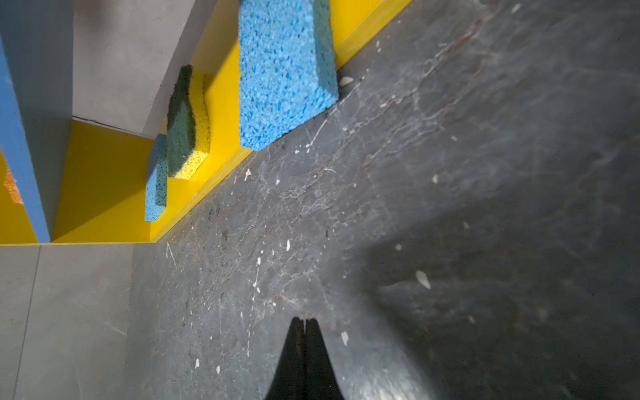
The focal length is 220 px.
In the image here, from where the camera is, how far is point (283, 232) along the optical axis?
0.158m

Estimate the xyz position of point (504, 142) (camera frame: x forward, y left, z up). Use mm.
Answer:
(77, -69, 19)

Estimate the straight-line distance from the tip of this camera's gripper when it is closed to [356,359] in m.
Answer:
0.037

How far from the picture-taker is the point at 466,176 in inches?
3.31

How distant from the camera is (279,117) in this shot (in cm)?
13.0

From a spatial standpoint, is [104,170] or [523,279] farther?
[104,170]

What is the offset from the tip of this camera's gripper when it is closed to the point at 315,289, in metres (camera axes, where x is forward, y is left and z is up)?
(0.037, -0.007, 0.002)

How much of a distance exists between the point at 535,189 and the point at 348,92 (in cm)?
9.4

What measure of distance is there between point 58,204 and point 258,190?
1.185 feet

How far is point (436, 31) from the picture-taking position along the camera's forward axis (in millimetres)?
97

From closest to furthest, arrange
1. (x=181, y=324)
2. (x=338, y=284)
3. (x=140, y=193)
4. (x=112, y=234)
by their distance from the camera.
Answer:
(x=338, y=284) → (x=181, y=324) → (x=112, y=234) → (x=140, y=193)

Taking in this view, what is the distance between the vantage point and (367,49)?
0.122 meters

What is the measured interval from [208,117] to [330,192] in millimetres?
189

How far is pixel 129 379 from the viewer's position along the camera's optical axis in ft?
1.591

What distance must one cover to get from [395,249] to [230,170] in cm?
17.4

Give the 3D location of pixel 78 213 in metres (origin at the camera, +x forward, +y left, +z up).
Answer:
(0.351, 0.356, -0.019)

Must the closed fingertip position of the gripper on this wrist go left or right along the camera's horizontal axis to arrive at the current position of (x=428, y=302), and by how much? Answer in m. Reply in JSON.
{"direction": "right", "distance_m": 0.050}

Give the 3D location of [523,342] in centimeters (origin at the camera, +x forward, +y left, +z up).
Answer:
(6.9, -6.8, -4.1)

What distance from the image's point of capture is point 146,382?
0.378 metres

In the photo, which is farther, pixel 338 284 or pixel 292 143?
pixel 292 143

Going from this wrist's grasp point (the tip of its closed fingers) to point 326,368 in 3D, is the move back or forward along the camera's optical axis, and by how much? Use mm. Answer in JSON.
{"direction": "back", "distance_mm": 29}

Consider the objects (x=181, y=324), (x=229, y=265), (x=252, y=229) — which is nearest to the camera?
(x=252, y=229)

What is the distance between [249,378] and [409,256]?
15.4 centimetres

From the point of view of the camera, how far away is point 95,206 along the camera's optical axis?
1.208 ft

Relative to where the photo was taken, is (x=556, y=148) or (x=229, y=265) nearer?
(x=556, y=148)

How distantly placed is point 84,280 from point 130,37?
576 millimetres

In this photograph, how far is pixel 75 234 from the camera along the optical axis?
1.121 feet
